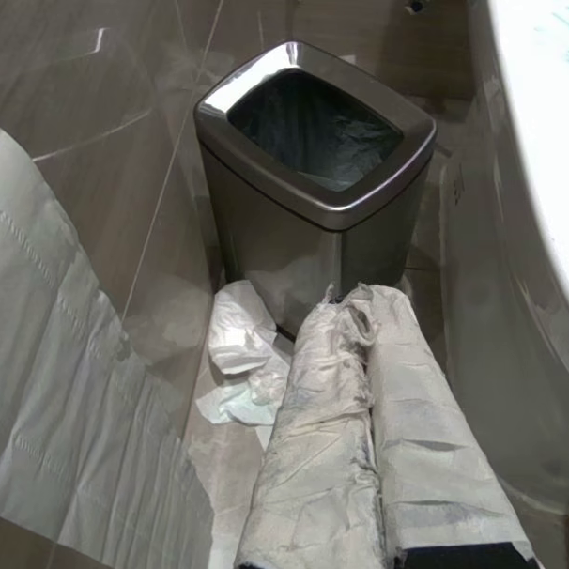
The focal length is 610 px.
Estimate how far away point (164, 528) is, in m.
0.409
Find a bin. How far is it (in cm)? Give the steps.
Position in the image: (316, 139)
Endpoints: (212, 205), (430, 158)
Size in pixels = sqrt((430 - 212)**2 + (205 - 158)**2) = 223 px
Real size ~ 24.8 cm
Depth = focal length * real size / size in pixels = 610 * 24.8 / 223 = 67.8 cm
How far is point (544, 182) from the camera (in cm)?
42.7
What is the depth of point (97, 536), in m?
0.288
